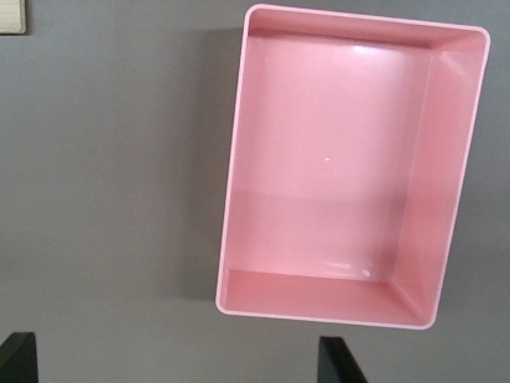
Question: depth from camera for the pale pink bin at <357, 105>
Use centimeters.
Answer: The pale pink bin at <357, 105> sits about 57.1 centimeters away.

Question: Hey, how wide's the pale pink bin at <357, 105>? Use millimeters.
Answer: The pale pink bin at <357, 105>: about 252 millimeters.

